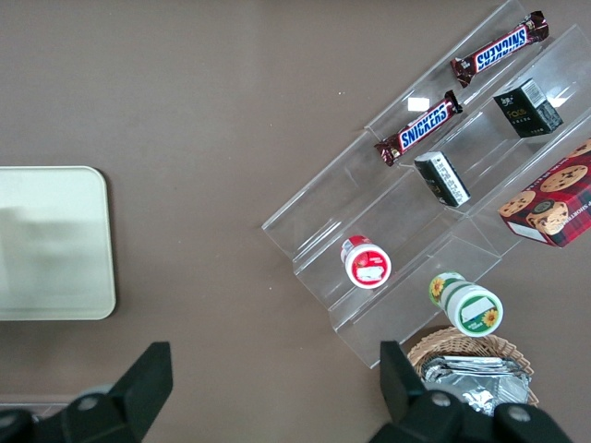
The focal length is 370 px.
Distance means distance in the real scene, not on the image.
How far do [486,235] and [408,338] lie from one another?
20.6 cm

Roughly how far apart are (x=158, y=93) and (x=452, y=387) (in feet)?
2.175

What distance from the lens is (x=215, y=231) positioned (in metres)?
0.619

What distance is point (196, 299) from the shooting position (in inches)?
25.11

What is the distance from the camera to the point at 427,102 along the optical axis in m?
0.578

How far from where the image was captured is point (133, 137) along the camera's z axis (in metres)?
0.597

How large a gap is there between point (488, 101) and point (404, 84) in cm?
13.0

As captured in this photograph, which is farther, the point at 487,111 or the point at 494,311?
the point at 487,111

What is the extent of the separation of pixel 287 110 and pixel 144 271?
1.198 ft

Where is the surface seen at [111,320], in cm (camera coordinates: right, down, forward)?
(-33.3, 17.9, 64.7)

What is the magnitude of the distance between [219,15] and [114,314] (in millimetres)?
527

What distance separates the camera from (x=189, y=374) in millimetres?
657

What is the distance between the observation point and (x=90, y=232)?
24.36 inches

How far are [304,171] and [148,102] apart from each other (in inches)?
10.71

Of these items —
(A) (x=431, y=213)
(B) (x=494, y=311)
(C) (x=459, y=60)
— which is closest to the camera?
(B) (x=494, y=311)

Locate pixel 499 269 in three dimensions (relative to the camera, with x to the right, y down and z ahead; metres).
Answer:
(0.335, 0.085, 0.624)

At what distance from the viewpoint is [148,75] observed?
58.2cm

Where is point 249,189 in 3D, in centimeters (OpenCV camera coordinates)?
(-8.5, -4.8, 60.8)

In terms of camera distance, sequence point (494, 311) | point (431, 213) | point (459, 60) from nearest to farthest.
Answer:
point (494, 311) < point (459, 60) < point (431, 213)

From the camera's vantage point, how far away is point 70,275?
0.629 m

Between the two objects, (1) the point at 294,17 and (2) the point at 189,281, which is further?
(2) the point at 189,281

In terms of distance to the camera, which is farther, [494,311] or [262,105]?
[262,105]

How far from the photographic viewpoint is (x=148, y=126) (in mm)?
595
